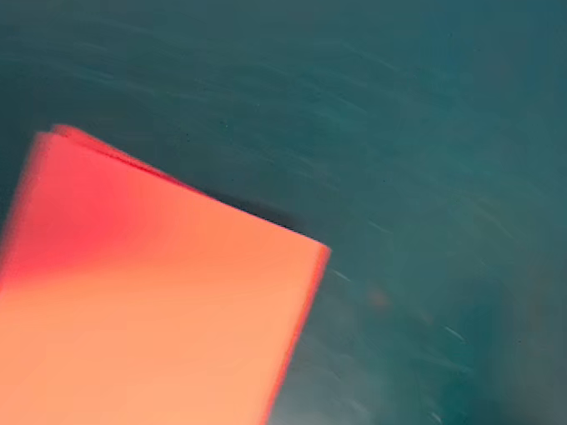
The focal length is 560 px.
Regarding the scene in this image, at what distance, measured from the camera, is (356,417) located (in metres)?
0.213

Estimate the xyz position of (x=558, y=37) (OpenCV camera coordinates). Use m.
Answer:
(0.101, -0.061, 0.246)

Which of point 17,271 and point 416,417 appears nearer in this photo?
point 17,271

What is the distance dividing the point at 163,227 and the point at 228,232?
0.023m

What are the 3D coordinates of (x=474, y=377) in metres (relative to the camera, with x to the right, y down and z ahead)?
(0.072, 0.061, 0.232)

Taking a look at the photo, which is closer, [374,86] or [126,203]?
[126,203]

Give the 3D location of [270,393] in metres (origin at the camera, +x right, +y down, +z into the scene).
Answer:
(-0.006, 0.062, 0.200)

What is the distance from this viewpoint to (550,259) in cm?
24.5

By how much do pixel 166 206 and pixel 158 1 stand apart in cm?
6.3

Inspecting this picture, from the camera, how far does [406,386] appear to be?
22.1 centimetres

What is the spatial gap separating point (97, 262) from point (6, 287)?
3.1cm

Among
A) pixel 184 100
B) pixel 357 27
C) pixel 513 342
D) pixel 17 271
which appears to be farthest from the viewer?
pixel 513 342

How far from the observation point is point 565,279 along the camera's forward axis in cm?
24.8

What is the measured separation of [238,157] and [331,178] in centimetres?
3.5

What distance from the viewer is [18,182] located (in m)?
0.169

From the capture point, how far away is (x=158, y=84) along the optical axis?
187 mm

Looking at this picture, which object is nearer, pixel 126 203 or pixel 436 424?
pixel 126 203

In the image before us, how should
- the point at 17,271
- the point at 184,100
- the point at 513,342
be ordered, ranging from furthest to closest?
the point at 513,342
the point at 184,100
the point at 17,271

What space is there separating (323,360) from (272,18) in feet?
0.376

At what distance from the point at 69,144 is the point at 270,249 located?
77mm

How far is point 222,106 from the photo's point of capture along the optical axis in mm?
195

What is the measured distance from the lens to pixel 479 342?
23.3 centimetres

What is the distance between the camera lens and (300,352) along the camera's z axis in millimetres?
205
